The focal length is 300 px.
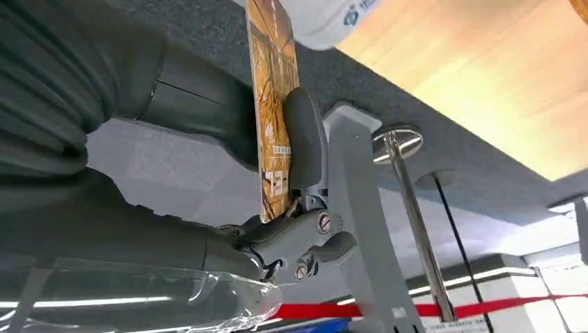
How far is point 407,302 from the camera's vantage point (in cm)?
105.8

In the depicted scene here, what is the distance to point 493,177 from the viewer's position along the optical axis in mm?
2162

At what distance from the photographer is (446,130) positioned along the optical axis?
1.615 meters

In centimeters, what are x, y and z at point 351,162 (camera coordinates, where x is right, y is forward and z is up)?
(24.7, 129.6, 2.6)

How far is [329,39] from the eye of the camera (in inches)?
7.09

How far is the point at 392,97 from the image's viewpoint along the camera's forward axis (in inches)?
52.85

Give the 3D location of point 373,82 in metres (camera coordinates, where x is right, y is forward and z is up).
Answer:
(0.329, 1.252, 0.361)

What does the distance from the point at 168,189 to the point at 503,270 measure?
13.905 feet

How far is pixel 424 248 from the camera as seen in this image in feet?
4.459

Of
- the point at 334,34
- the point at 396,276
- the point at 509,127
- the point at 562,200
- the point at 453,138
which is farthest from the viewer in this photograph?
the point at 562,200

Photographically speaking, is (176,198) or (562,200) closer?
(176,198)

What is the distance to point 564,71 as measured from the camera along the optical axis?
0.259 m

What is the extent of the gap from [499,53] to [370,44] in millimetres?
108

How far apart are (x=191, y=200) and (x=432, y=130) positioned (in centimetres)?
148.1

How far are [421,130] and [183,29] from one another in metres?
1.237

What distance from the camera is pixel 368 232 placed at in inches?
45.39

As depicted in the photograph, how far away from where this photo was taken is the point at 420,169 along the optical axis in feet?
6.337

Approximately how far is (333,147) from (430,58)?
1112 mm

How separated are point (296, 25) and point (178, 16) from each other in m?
0.883

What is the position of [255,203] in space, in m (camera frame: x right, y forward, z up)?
(-0.265, 2.045, -0.238)

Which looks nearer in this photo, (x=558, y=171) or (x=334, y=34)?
(x=334, y=34)

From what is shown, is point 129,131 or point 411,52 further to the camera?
point 129,131

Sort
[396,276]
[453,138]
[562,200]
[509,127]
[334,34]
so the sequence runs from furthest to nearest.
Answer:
[562,200], [453,138], [396,276], [509,127], [334,34]
